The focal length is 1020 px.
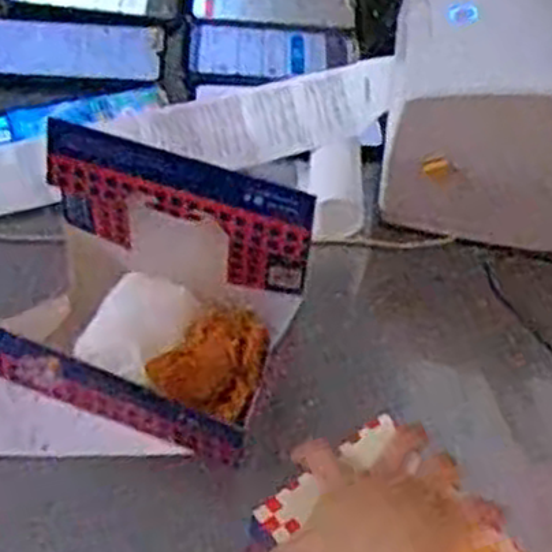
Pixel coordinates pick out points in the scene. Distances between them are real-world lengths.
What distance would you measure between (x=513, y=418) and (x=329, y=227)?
0.24 metres

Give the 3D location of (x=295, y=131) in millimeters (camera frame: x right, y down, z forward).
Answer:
(16, -117, 824)

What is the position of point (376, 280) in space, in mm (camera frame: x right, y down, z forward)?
(81, 4, 827)

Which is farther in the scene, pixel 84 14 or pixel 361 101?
pixel 84 14

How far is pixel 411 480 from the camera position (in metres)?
0.58

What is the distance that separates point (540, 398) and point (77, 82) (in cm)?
46.9

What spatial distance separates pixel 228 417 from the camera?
0.65m

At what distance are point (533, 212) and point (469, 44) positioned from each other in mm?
139

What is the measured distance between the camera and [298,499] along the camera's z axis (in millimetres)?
594

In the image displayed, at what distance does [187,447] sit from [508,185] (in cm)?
30.6

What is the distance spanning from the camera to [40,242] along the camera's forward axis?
761 mm

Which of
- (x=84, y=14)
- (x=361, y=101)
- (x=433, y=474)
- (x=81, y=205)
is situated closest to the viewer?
(x=433, y=474)

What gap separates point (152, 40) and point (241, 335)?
0.34m

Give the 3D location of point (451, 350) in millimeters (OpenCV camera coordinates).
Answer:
(147, 62, 854)

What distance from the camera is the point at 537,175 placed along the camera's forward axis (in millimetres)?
750

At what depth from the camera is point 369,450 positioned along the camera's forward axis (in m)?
0.62

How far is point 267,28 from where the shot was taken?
3.056ft

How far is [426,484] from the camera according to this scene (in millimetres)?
580

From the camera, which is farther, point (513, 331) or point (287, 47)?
point (287, 47)

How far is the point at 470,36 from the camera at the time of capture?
0.73 m

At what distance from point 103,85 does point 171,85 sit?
0.06 m

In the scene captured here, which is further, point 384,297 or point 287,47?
point 287,47

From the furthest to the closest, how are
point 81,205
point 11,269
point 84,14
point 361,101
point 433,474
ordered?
point 84,14 > point 361,101 > point 11,269 > point 81,205 > point 433,474
